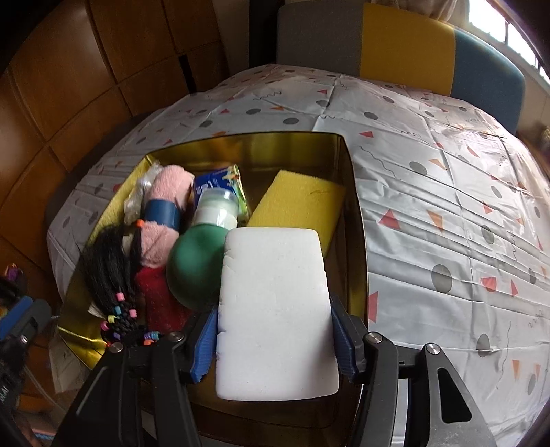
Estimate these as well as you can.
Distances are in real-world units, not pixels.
1. What is the direct line distance between the point at x=329, y=320 and the point at x=252, y=102? Reply in plain English.
About 46.4 centimeters apart.
2. need distance the point at x=264, y=388 to the point at x=114, y=185
Reply in plain English.
Just about 42.4 centimeters.
3. Depth to the point at x=391, y=298, please. Reply in plain English.
Somewhere near 15.9 centimeters.
4. The point at x=339, y=115 vs the point at x=329, y=320: how much deeper into the scene is the first? Reply in plain English.
24.2 centimeters.
5. Order the point at x=264, y=388 and the point at x=219, y=189 by distance to the camera: which is closest? Reply in plain English.
The point at x=264, y=388 is closest.
6. What is the distance between the camera and the point at x=114, y=185? Reply in plain English.
About 31.6 centimeters from the camera.
7. Estimate the camera's range to the point at x=252, y=102. Reply in plain English.
Depth: 39.7 centimeters.
